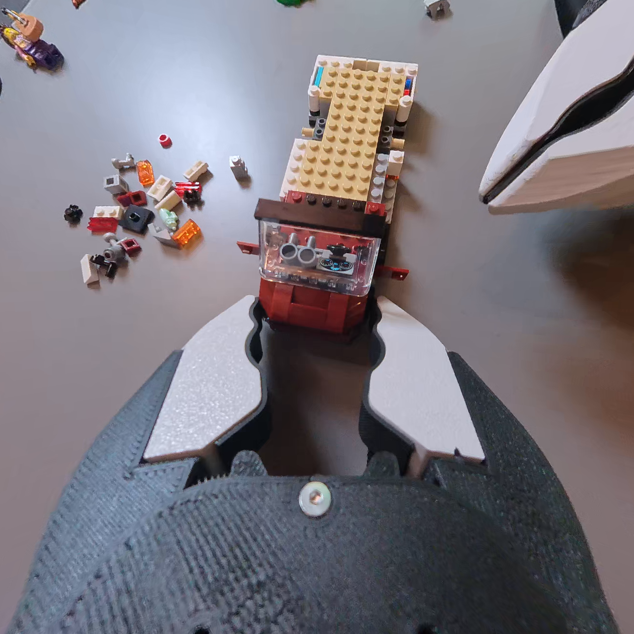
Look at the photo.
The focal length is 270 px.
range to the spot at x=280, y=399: 5.5 inches
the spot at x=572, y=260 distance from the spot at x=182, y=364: 8.0 inches
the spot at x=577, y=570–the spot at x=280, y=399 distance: 4.5 inches
